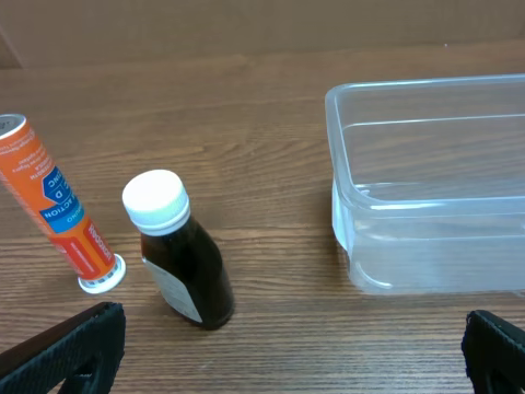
Nudging the bottle at pixel (181, 253) sideways with fingers on its left side in the camera's view: away from the gripper or toward the gripper? Return JSON. -> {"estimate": "toward the gripper"}
If the camera pans steadily, which direction, right or left, makes the container at pixel (487, 163) drop out of view soonest? Return JSON. -> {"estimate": "left"}
To fix the centring error on the bottle at pixel (181, 253), should the camera be rotated right or left? Return JSON. -> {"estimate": "left"}
